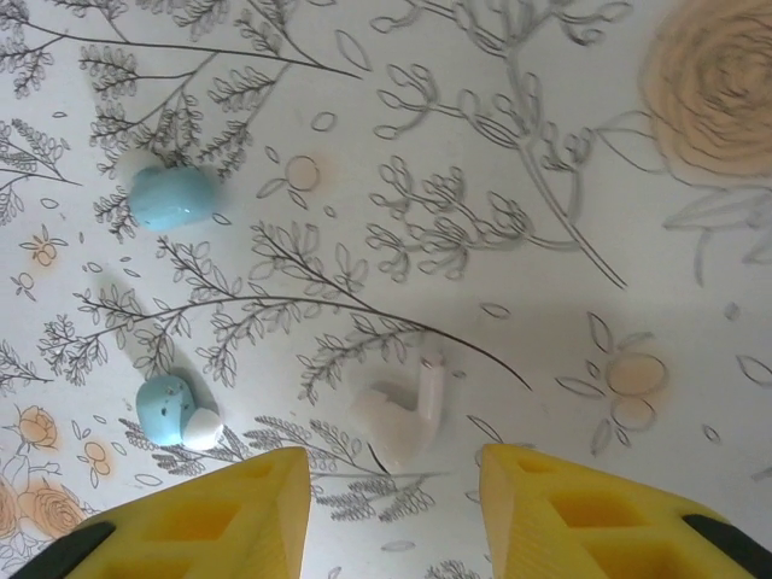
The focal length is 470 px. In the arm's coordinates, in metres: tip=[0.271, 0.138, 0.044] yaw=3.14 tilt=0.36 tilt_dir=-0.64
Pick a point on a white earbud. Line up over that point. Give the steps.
White earbud: pixel (401, 433)
Where the gripper would land: (430, 395)
Error right in the picture ≈ -0.008 m
Error up in the picture ≈ -0.012 m
Picture right, in the arm's axes = (cos(yaw), sin(yaw)) = (cos(3.14), sin(3.14)) = (-1.000, 0.002)
Picture up, in the arm's axes = (-sin(yaw), cos(yaw)) = (-0.002, -1.000)
Move = error right × picture right + error up × picture up = -0.008 × (-1.000, 0.002) + (-0.012) × (-0.002, -1.000) = (0.008, 0.012) m
Goal = tip + move = (0.271, 0.138) + (0.008, 0.012) = (0.279, 0.150) m
Distance to move = √(0.008² + 0.012²) = 0.014 m
Lined up before the move (within 0.02 m)? 0.014 < 0.02, so yes
